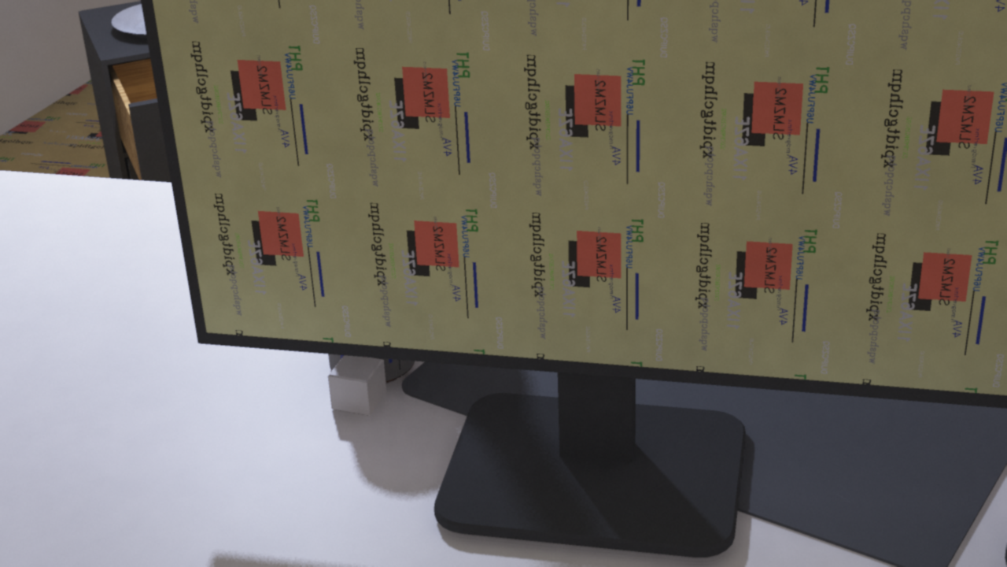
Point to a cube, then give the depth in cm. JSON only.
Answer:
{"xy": [357, 384], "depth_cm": 122.4}

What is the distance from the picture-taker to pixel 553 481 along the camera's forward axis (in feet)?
3.721

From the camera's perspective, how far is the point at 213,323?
1149 millimetres

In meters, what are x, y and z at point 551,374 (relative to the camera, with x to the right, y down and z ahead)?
(0.041, 0.076, 1.275)

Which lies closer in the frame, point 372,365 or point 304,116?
point 304,116

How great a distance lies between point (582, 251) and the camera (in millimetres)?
1053

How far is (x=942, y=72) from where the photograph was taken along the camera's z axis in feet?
3.076

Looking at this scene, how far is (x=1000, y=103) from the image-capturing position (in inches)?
37.02

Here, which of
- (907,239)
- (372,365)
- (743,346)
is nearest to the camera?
(907,239)

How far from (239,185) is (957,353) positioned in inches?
20.19

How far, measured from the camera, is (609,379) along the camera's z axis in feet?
3.658

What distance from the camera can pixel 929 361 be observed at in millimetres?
1043

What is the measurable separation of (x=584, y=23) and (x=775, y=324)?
252 millimetres

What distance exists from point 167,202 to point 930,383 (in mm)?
848

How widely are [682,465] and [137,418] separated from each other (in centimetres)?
44.8

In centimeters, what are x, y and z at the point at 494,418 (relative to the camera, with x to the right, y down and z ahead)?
(-0.7, 10.7, 120.6)

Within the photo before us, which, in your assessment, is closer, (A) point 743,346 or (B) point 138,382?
(A) point 743,346

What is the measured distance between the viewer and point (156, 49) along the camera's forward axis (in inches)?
40.94
